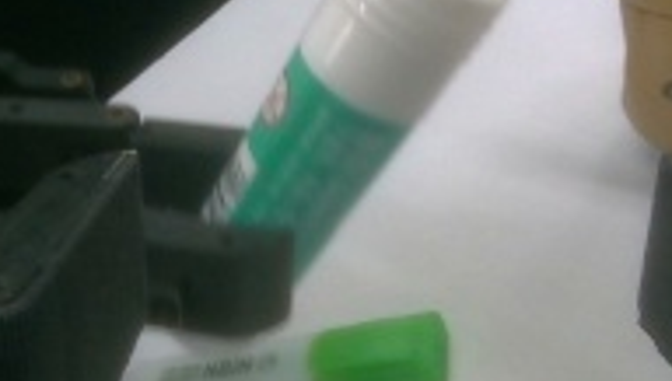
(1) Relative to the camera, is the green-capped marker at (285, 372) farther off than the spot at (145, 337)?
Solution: No
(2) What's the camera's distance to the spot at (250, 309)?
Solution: 5.6 inches
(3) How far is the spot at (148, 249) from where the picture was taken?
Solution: 5.4 inches
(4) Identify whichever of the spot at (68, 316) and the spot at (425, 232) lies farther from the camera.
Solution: The spot at (425, 232)
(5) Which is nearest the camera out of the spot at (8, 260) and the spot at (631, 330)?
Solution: The spot at (8, 260)
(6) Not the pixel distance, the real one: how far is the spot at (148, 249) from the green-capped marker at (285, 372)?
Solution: 4.6 inches
